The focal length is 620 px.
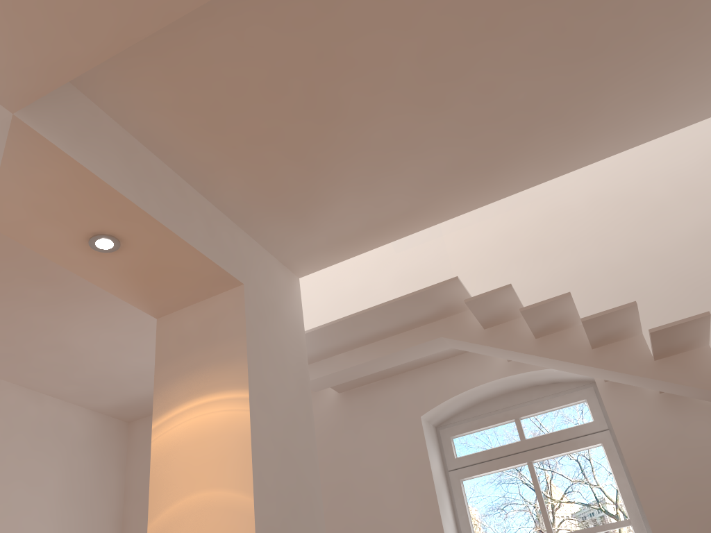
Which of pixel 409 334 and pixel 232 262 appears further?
pixel 409 334

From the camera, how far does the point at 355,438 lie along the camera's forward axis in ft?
16.1

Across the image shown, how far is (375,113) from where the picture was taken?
10.3ft

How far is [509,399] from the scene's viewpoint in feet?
16.0

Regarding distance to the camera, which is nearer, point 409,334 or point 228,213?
point 228,213

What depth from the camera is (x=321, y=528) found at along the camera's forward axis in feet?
11.0

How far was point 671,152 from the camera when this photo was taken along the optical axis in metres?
4.84

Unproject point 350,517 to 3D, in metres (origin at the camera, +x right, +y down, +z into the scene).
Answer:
(-0.03, 1.89, 4.64)

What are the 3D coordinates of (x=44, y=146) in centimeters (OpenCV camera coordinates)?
(-126, -49, 250)

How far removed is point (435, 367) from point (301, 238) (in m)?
1.69

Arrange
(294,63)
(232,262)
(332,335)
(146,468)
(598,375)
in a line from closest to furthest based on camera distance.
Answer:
(294,63)
(232,262)
(598,375)
(332,335)
(146,468)

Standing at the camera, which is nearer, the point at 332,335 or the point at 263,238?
the point at 263,238

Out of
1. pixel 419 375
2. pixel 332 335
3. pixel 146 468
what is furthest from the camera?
pixel 146 468

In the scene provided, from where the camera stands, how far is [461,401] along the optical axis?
4828 millimetres

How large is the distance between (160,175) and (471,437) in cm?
475

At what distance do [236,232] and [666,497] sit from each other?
311 centimetres

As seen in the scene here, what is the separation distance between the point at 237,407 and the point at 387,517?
1.94 metres

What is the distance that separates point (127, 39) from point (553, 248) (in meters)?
3.69

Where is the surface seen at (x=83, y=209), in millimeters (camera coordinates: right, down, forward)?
(-1253, -261, 2838)

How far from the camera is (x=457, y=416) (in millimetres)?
4992

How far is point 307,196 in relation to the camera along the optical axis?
359 cm

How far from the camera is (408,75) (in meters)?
2.96

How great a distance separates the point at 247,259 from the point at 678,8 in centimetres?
257
